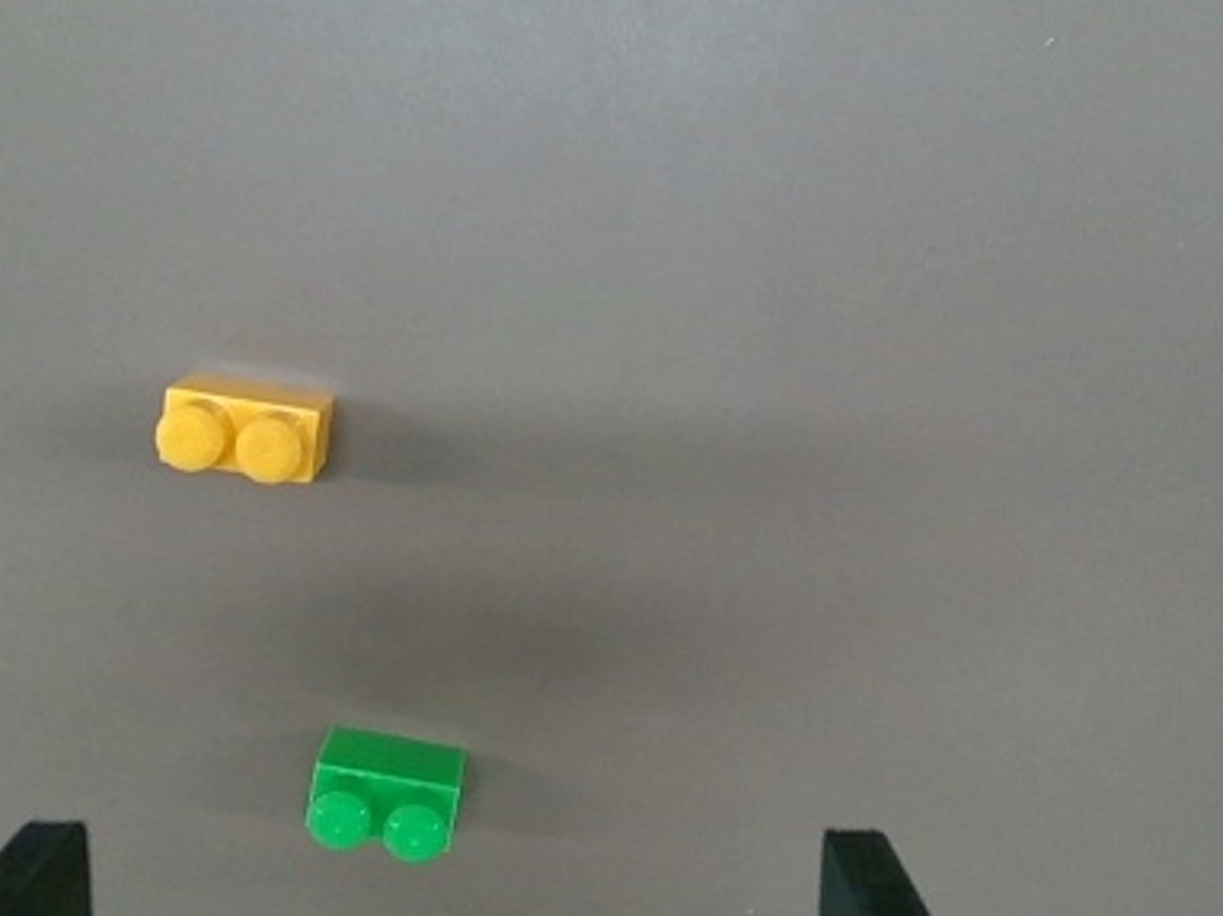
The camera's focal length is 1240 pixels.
If you pan a magnifier upward starting at the photo's bottom edge, which of the green two-stud brick at (384, 793) or the yellow block at (247, 435) does it pass over first?
the green two-stud brick
If the photo is revealed on screen with a downward wipe, which of the green two-stud brick at (384, 793) or the yellow block at (247, 435) shows up first?
the yellow block
